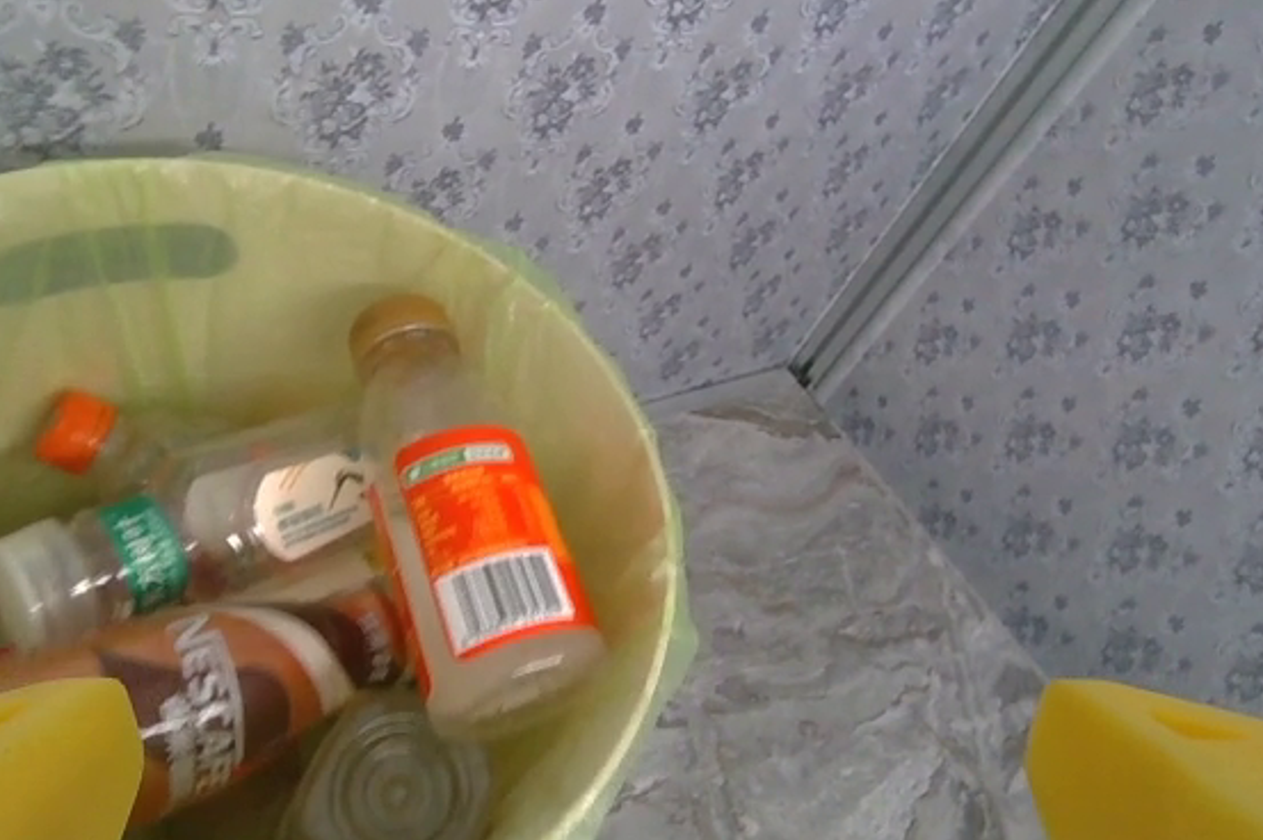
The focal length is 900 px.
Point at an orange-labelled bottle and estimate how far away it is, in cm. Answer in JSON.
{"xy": [478, 555], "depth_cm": 27.0}
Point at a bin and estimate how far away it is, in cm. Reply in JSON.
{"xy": [103, 265], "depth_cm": 32.2}
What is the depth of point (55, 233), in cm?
30.2
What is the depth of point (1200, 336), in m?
0.634
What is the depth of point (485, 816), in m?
0.287
